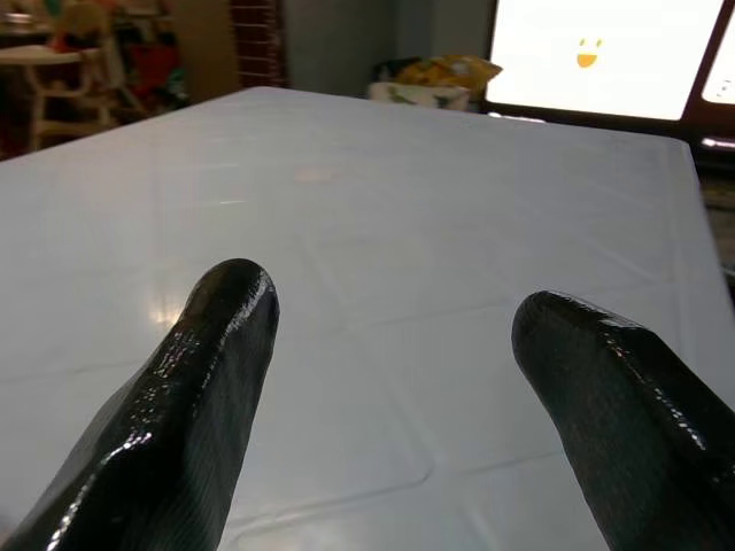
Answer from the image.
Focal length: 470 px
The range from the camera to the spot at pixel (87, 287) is 34.4 centimeters.
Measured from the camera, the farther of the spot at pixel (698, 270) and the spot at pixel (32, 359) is the spot at pixel (698, 270).
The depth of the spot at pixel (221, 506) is 7.1 centimeters.
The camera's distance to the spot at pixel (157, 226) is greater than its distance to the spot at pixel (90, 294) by 9.2 centimeters.
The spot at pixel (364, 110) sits 89.1 centimeters from the camera.
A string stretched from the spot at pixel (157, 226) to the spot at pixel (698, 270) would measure 44.9 centimeters.
